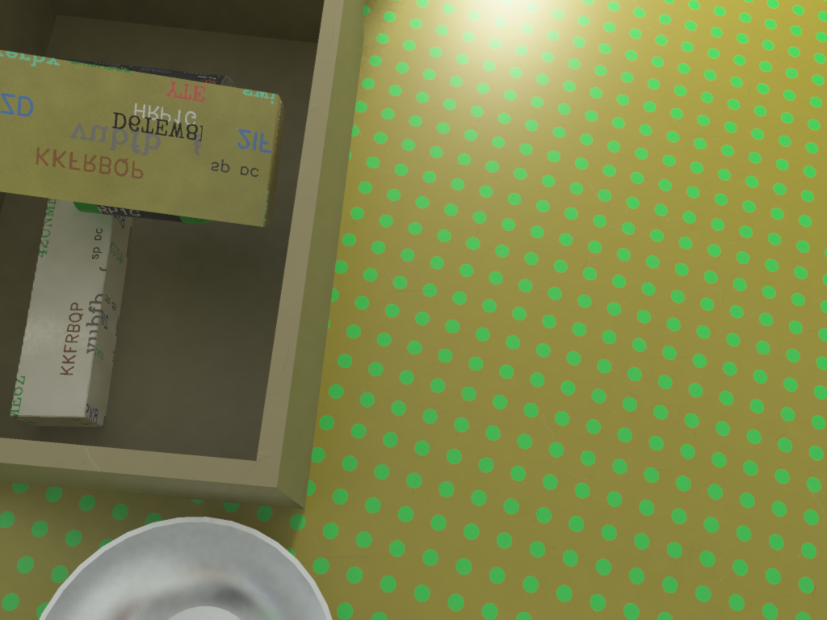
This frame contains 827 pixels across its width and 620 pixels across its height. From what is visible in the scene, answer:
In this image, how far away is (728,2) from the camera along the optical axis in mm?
656

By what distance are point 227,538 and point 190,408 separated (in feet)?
0.326

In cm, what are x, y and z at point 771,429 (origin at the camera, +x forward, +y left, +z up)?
(53.7, -25.9, -8.6)

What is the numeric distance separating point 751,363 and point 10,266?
546 millimetres

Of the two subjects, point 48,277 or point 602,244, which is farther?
point 602,244

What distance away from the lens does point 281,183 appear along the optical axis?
1.872 ft

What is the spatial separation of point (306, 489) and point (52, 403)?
17.0cm

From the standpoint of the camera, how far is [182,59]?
600mm

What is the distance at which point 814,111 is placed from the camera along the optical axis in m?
0.626

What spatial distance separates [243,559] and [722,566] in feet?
1.047

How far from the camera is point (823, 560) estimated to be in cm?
51.0

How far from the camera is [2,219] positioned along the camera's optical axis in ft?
1.795

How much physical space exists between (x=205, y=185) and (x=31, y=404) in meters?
0.190

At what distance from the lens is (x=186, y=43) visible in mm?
604

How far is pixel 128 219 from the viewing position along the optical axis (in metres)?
0.542

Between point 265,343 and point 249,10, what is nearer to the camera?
point 265,343

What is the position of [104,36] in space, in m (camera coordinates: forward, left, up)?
(0.602, 0.250, 0.221)

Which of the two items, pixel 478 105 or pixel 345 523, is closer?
pixel 345 523

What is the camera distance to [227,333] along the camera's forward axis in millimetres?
531

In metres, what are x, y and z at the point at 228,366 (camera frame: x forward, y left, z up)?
(0.524, 0.130, -0.040)

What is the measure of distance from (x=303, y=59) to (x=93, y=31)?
171mm
